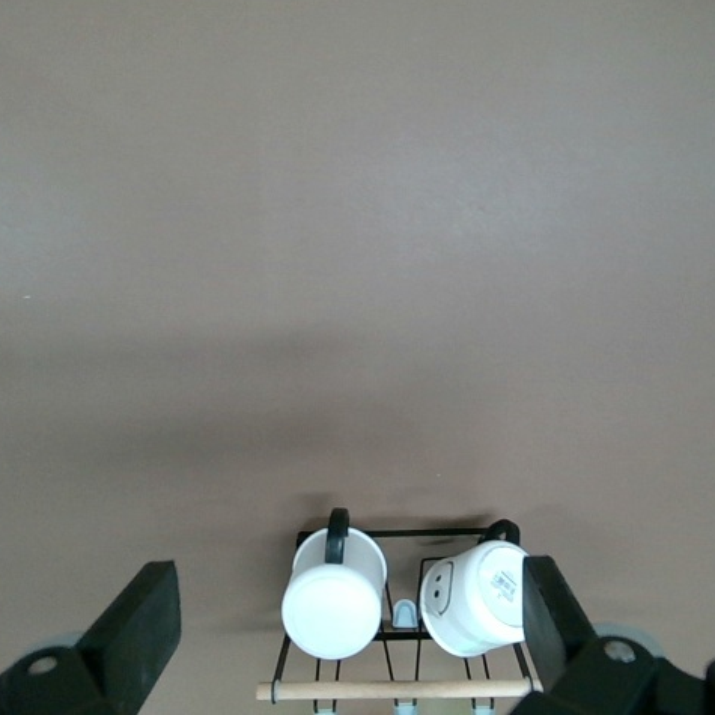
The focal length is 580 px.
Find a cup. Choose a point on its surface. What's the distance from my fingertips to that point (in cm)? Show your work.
Where the fingertips would meet: pixel (352, 568), depth ≈ 16.4 cm
Cup: pixel (331, 608), depth ≈ 49.5 cm
Ahead = object depth - fingertip depth = 49.5 - 16.4 = 33.1 cm
Right of the fingertips ≈ -3.9 cm
Down from the fingertips ≈ 15.6 cm
Straight-line distance = √(ahead² + right² + down²) = √(33.1² + (-3.9)² + 15.6²) = 36.8 cm
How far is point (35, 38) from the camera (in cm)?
55.9
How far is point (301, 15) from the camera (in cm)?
55.7
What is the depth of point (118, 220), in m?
0.591
